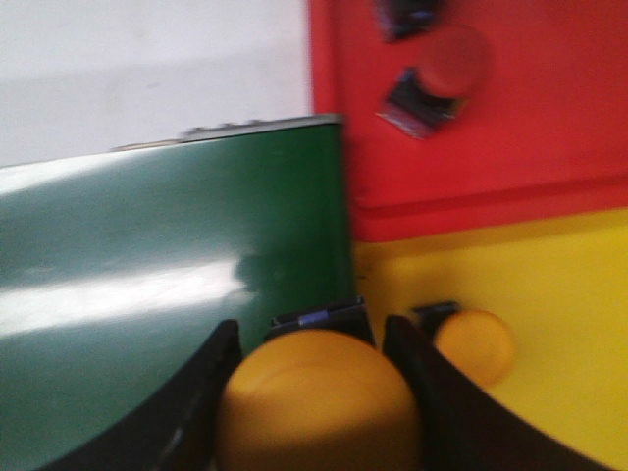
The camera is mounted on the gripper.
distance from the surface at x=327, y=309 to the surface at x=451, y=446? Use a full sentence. Measured in 3D, the distance from the surface at x=327, y=309 to the surface at x=451, y=446 is 5.7 centimetres.
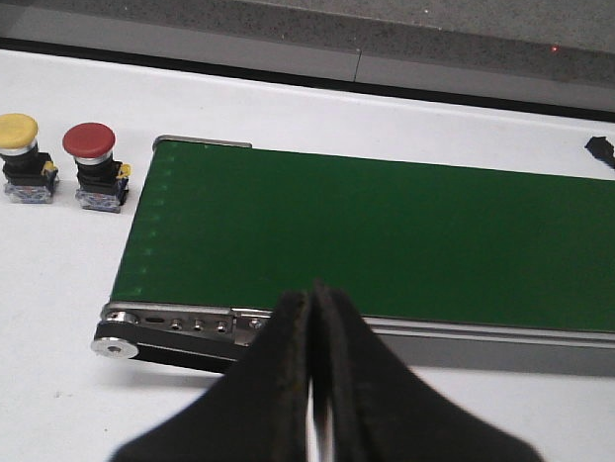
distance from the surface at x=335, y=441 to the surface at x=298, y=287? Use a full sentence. Measured in 3D, the distance from the surface at x=335, y=441 to the surface at x=298, y=287 is 25.2 centimetres.
